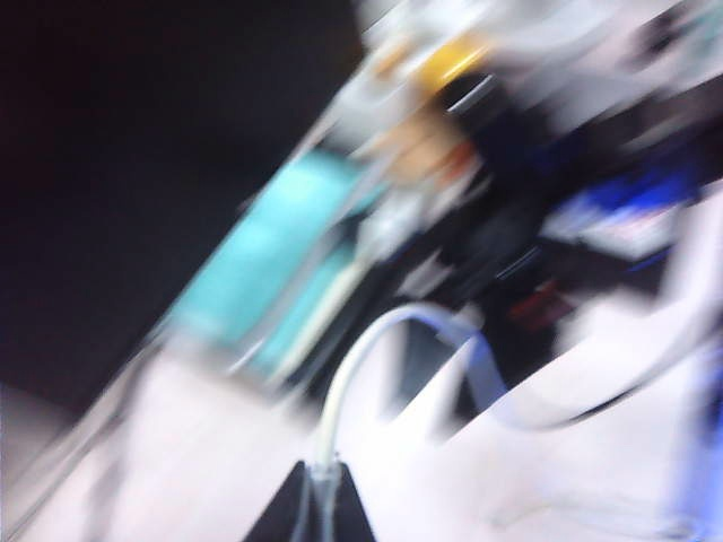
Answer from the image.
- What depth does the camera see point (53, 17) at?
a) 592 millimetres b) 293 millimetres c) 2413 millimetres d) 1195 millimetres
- b
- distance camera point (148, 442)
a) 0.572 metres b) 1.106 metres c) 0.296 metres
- a
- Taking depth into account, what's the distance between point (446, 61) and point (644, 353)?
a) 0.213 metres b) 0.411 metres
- b
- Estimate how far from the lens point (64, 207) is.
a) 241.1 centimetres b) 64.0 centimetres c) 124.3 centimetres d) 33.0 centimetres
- d
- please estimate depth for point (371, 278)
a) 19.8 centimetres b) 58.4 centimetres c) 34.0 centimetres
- b
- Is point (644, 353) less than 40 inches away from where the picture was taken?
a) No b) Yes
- b
